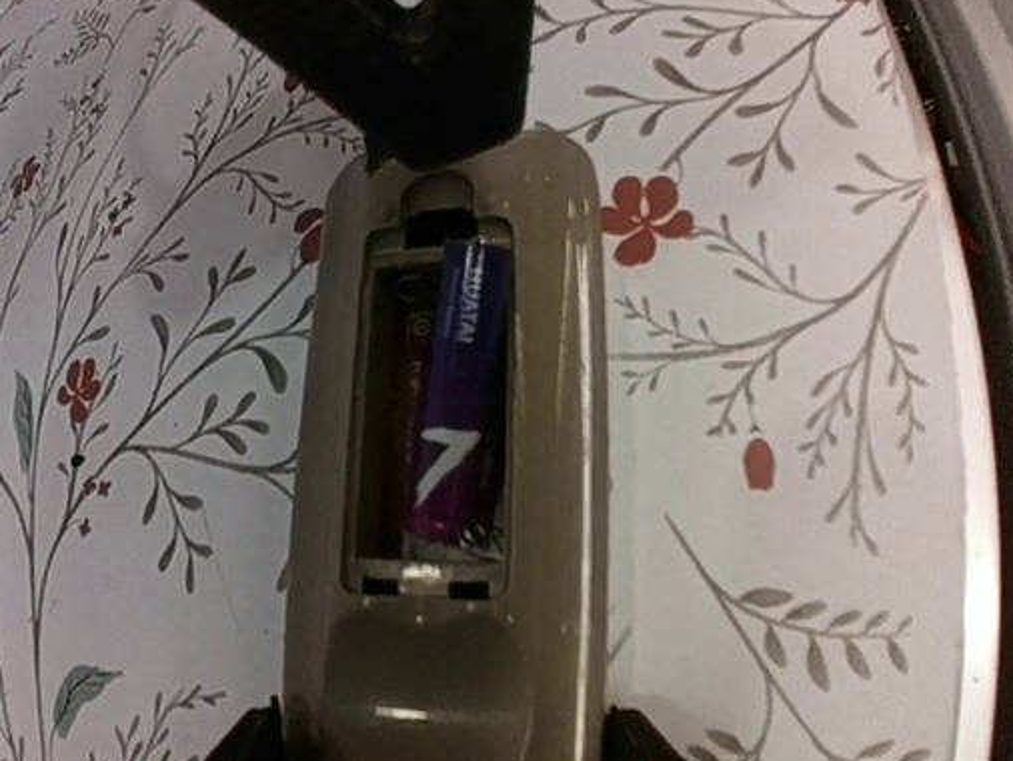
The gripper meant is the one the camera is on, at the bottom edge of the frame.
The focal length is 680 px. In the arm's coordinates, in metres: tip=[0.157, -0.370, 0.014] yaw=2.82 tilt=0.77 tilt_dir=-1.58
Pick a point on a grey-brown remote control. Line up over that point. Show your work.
Grey-brown remote control: at (427, 705)
Going straight down, the gripper lands at: (444, 741)
Error right in the image ≈ 0.002 m
Error up in the image ≈ 0.008 m
Image right, in the arm's axes = (cos(yaw), sin(yaw)) = (cos(2.82), sin(2.82)) = (-0.949, 0.316)
Image up, in the arm's axes = (-sin(yaw), cos(yaw)) = (-0.316, -0.949)
Move = error right × image right + error up × image up = 0.002 × (-0.949, 0.316) + 0.008 × (-0.316, -0.949) = (-0.004, -0.007) m
New position = tip + move = (0.157, -0.370) + (-0.004, -0.007) = (0.153, -0.377) m
Distance to move = √((-0.004)² + (-0.007)²) = 0.008 m
Lined up before moving (within 0.02 m)? 0.008 < 0.02, so yes
